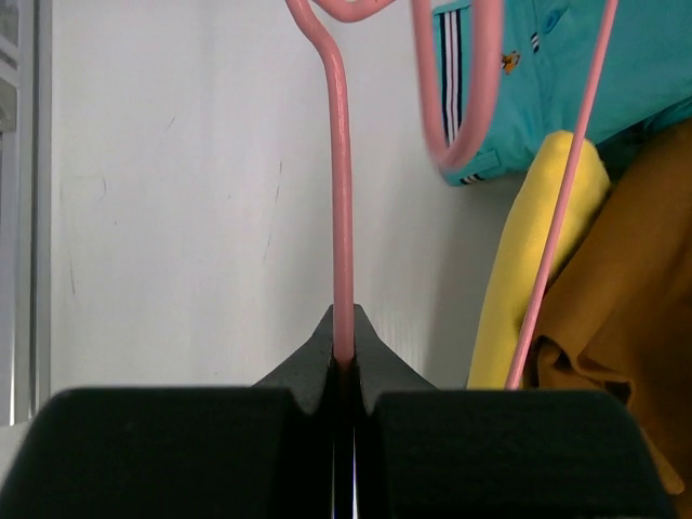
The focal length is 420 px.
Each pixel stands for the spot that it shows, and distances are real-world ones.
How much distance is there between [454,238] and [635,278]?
0.16 meters

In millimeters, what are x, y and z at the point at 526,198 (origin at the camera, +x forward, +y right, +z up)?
(241, 101, 34)

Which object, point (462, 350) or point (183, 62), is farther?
point (183, 62)

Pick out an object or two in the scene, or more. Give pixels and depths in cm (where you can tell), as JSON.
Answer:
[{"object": "wire", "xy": [342, 216]}, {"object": "yellow cloth", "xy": [530, 270], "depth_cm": 22.4}]

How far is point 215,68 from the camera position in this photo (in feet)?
1.36

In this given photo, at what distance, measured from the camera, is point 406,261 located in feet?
1.25

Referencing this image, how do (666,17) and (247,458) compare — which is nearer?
(247,458)

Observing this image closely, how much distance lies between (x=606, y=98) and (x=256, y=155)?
284 mm

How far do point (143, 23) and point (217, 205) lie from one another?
209 mm

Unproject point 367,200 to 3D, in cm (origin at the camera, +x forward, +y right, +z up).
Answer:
(39.1, 1.6, 5.3)

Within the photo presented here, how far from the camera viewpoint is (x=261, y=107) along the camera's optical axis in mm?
407

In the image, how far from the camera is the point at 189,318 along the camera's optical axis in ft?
1.23

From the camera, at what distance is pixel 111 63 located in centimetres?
41.6

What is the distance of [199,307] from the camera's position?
37.7 centimetres

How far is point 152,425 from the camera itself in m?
0.03

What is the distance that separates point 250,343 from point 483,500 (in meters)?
0.36

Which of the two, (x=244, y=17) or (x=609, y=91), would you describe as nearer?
(x=609, y=91)

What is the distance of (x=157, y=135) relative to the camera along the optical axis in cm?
40.3
